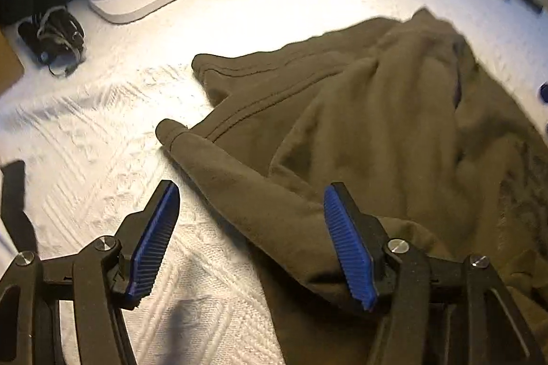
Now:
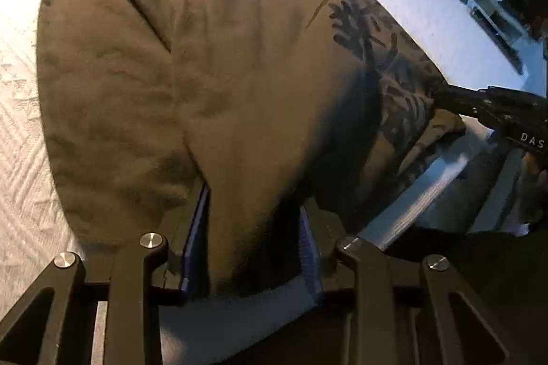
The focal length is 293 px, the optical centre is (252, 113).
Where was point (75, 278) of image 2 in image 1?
on the gripper
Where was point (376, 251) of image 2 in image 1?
on the gripper
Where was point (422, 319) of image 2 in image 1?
on the gripper
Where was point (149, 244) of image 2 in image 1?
on the gripper
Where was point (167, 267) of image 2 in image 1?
on the gripper
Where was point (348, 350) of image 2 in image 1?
on the gripper
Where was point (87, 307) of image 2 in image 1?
on the gripper
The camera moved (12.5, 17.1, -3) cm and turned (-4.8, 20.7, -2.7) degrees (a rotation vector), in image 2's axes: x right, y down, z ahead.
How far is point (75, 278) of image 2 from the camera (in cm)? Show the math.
Match in image 1: it moves with the camera, so can't triangulate
Estimated depth ≈ 5.8 cm
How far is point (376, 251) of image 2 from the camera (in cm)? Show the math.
Match in image 1: it moves with the camera, so can't triangulate
Estimated depth ≈ 7.1 cm
